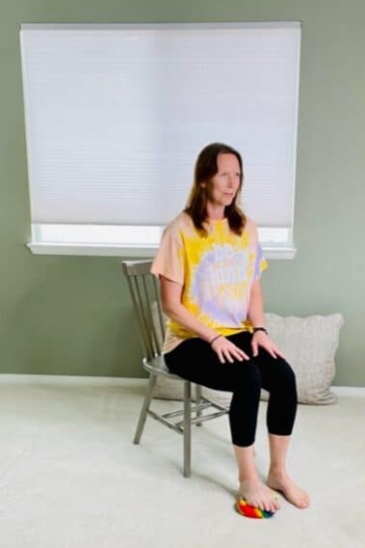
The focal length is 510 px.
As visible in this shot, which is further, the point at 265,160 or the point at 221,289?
the point at 265,160

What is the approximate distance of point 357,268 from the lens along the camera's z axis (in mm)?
2679

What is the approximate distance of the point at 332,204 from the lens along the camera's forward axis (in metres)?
2.63

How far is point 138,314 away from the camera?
2.21 m

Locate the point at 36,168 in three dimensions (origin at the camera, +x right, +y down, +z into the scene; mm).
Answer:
(-781, -563, 2716)

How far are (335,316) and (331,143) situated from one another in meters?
0.88

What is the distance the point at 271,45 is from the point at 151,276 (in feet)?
4.25

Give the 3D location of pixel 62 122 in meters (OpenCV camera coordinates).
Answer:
(-0.63, -0.79, 2.65)

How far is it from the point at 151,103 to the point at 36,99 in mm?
612

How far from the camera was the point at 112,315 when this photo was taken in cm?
282

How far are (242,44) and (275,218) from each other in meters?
0.87

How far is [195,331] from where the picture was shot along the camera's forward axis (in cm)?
191

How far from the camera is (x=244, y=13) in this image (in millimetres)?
2475

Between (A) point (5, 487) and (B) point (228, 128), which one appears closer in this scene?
(A) point (5, 487)

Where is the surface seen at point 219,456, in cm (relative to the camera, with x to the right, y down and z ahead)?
(15, 77, 215)

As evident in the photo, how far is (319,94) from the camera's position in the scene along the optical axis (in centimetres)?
252

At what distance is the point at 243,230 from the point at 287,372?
58cm

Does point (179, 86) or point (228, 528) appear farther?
point (179, 86)

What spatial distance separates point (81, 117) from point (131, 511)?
1.88 metres

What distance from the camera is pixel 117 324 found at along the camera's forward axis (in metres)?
2.83

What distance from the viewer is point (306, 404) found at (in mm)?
2616
